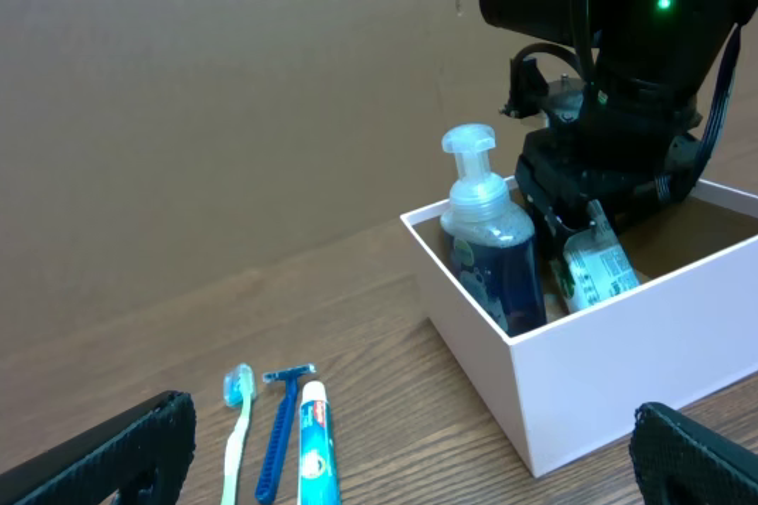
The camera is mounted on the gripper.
**Question:** Looking down from my wrist, is the bottle @ [487, 225] off to my left? (Y/N)
**Answer:** N

**Question:** Along the approach direction, how far must the gripper still advance to reach the bottle @ [487, 225]?
**Answer:** 7.9 inches

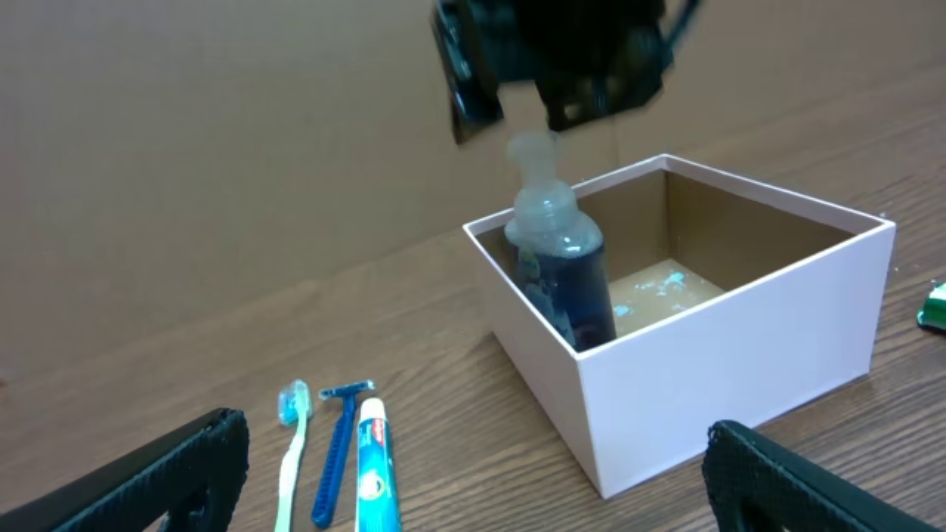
**Question:** Looking down from my wrist, is the toothpaste tube @ [376, 510] off to my left? (Y/N)
**Answer:** Y

**Question:** Along the approach direction, how far must the gripper still advance to reach the toothpaste tube @ [376, 510]?
**Answer:** 4.4 inches

